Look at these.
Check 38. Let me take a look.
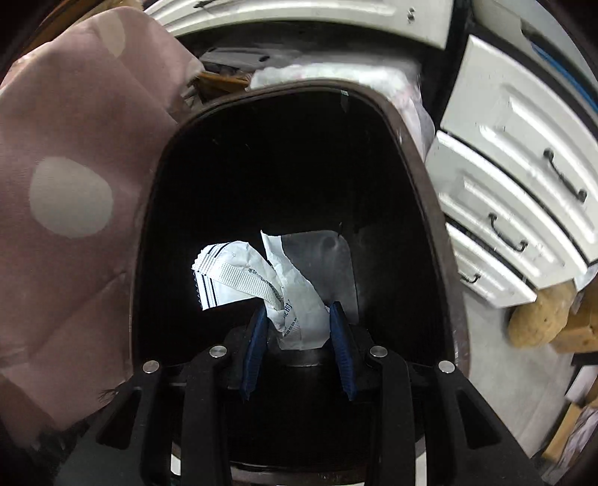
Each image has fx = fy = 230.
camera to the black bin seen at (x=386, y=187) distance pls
17.0 centimetres
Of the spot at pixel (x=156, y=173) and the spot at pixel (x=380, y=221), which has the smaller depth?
the spot at pixel (x=156, y=173)
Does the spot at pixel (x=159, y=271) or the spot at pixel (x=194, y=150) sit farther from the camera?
the spot at pixel (x=194, y=150)
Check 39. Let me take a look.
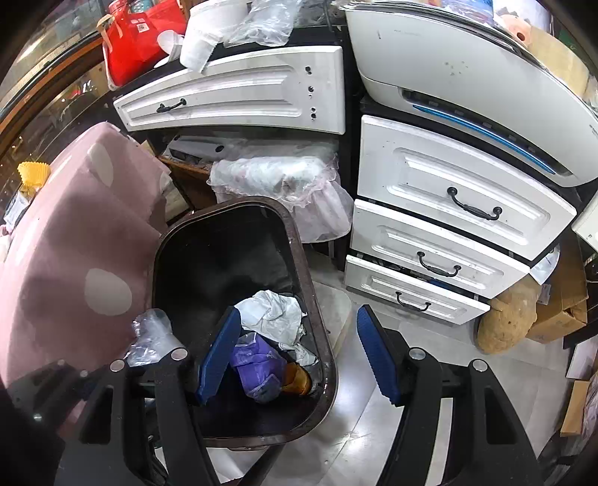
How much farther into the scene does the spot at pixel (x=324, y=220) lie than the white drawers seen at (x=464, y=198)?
16.2 centimetres
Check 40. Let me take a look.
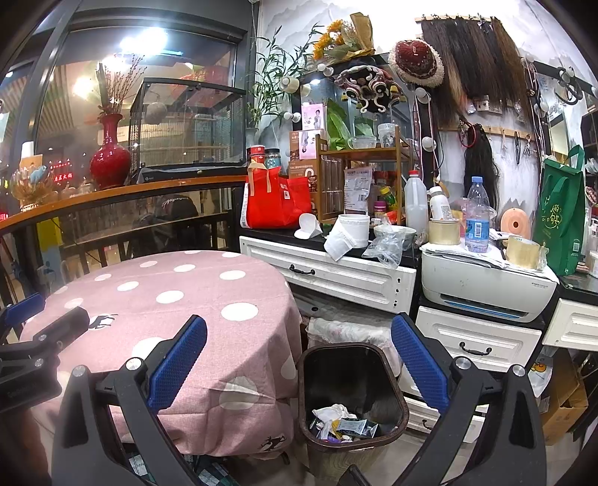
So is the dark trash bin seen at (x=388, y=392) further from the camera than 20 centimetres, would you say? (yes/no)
yes
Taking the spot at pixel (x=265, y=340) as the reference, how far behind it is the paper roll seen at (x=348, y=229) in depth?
34.0 centimetres
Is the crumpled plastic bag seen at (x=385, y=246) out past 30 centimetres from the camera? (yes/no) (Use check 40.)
yes
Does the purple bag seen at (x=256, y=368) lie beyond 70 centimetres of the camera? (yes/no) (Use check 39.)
no
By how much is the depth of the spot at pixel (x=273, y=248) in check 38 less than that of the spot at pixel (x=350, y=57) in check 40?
57.8 centimetres
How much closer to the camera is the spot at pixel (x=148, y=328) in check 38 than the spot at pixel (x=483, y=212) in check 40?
29.5 centimetres
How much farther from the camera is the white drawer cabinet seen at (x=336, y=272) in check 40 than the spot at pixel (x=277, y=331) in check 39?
27.3 centimetres
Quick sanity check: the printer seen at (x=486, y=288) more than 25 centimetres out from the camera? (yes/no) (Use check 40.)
yes
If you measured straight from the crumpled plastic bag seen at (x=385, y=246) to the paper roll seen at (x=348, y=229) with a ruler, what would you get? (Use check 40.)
12.9 centimetres
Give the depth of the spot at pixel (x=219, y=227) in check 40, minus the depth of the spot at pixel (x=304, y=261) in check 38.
119.9 centimetres
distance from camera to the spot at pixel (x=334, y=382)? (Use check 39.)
17.4 centimetres
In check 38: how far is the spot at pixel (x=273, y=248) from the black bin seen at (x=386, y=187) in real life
10.5 centimetres
